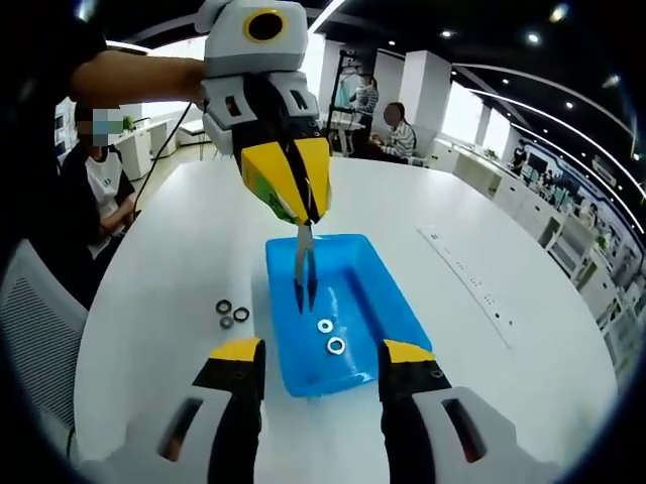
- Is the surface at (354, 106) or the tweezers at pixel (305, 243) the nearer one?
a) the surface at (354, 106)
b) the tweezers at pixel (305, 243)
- b
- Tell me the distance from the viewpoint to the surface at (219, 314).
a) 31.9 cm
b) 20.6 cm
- b
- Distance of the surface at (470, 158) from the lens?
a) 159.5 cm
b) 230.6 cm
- b
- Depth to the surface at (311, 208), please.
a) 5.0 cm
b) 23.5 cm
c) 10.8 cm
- c
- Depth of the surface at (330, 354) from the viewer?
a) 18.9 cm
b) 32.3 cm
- a
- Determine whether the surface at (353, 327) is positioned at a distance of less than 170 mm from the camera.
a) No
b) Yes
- a
